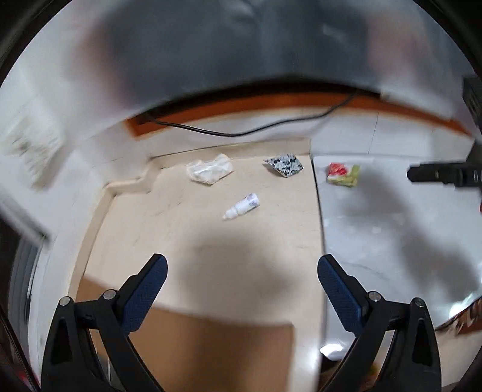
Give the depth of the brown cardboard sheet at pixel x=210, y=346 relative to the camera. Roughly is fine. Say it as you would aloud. twenty-one centimetres
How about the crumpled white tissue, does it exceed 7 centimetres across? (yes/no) no
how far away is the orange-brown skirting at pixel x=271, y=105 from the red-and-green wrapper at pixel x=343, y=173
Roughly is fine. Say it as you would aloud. eighteen centimetres
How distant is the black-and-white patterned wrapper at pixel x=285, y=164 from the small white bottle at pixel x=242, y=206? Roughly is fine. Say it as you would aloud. twelve centimetres
